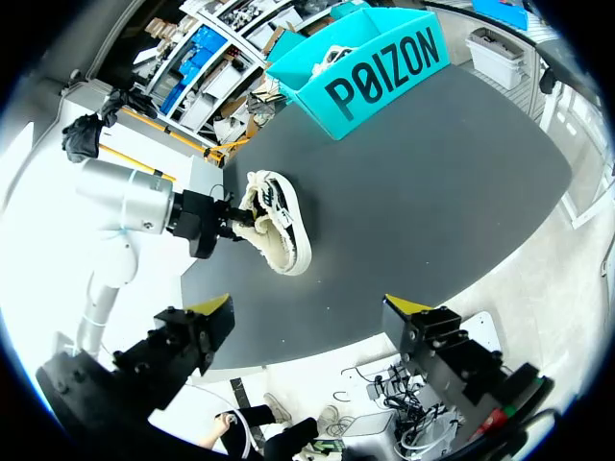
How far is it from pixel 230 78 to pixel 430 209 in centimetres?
222.4

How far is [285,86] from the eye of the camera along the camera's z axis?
1.103 feet

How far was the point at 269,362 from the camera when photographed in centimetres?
36.4

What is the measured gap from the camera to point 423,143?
0.987ft

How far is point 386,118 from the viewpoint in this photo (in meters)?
0.36

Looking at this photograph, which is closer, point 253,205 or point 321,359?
point 253,205

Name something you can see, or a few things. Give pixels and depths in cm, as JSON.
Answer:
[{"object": "shoe", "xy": [280, 231], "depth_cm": 36.1}]

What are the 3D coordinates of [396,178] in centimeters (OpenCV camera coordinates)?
(15.1, -8.8, 31.9)

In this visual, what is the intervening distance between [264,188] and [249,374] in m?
1.47

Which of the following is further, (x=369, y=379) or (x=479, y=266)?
(x=369, y=379)

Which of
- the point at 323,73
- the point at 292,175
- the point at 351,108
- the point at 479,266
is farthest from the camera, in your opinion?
the point at 292,175

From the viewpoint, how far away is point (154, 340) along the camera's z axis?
53 millimetres

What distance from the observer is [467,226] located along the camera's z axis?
23.2 cm

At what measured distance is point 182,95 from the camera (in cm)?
151.4

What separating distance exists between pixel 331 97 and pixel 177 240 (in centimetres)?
56.4

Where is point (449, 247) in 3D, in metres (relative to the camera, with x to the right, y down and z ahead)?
(0.205, 0.027, 0.242)

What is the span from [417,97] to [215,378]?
64.50 inches

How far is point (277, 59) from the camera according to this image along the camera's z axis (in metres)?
1.28
